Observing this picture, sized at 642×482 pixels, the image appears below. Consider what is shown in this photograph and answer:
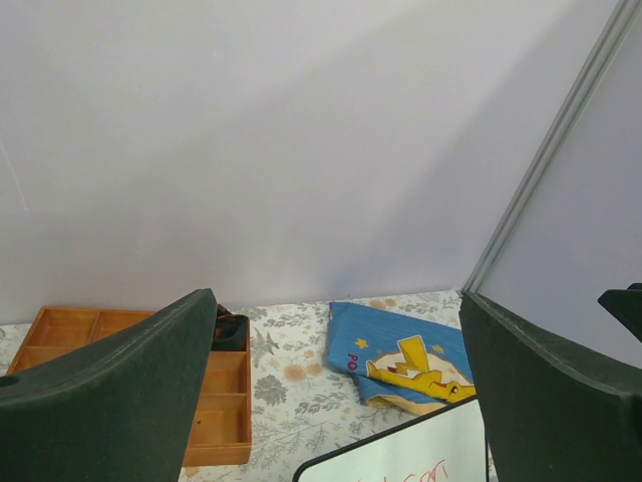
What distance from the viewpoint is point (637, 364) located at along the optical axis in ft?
2.484

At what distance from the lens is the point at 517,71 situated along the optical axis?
784mm

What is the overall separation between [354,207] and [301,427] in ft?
1.349

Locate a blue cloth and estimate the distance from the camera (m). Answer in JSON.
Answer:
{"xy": [389, 346], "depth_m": 0.887}

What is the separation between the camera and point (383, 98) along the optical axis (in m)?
0.728

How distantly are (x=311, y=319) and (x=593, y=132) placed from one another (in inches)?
27.32

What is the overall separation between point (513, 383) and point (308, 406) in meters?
0.695

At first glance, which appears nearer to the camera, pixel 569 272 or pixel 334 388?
pixel 334 388

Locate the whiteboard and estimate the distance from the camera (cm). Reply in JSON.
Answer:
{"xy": [401, 458], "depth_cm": 52.5}

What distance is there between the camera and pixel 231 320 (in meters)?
0.785

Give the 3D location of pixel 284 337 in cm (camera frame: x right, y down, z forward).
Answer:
(-7.2, 19.3, 86.3)

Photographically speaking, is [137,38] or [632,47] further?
[632,47]

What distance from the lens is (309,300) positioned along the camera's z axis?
0.969 metres

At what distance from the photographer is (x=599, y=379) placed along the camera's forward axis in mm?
72

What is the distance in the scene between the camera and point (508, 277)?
1.036 meters

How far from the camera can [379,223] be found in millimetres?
899

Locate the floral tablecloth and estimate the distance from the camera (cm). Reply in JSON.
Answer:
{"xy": [296, 387], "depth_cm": 77.4}

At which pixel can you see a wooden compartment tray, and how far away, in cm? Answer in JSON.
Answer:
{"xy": [220, 402], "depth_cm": 68.5}

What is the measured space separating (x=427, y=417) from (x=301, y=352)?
0.344m

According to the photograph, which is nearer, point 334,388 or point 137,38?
point 137,38

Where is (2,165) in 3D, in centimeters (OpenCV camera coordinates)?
(-42.6, -10.1, 60.0)
